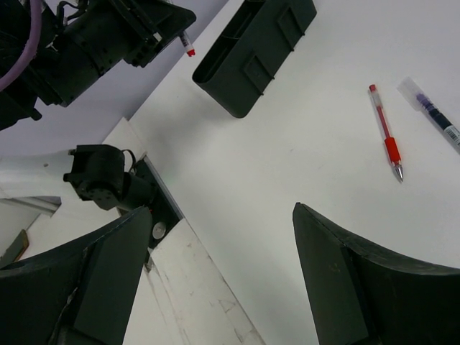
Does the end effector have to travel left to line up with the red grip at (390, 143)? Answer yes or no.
No.

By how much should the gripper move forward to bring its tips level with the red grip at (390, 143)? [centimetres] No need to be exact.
15 cm.

